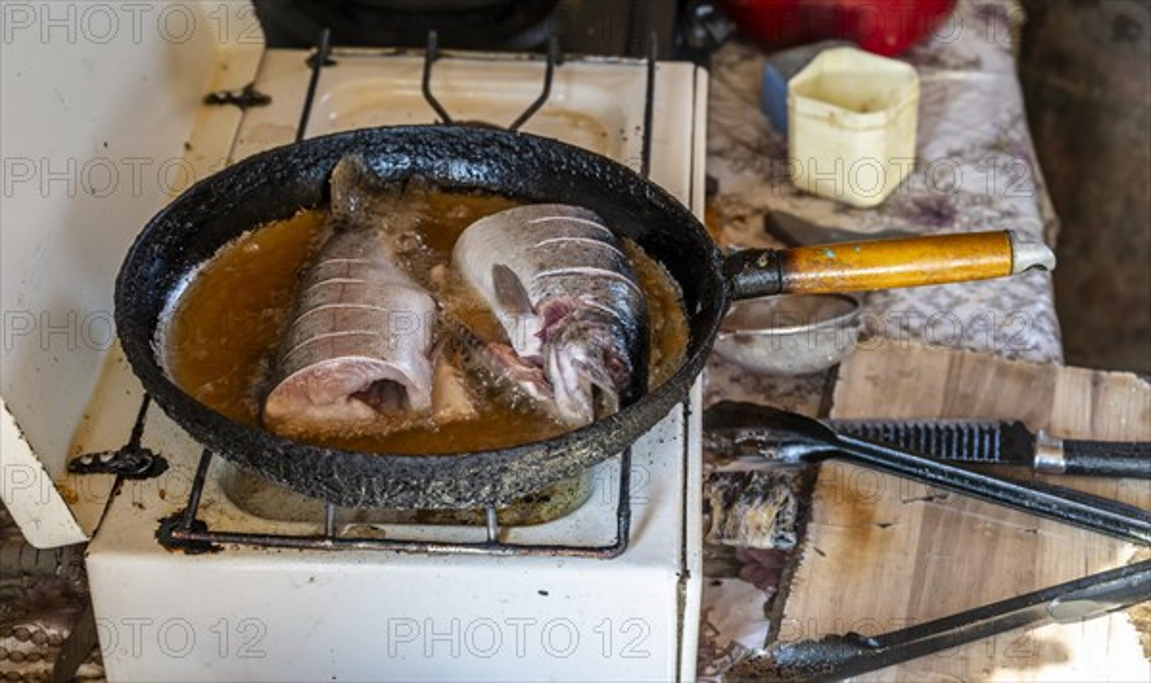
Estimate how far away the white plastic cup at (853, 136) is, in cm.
165.8
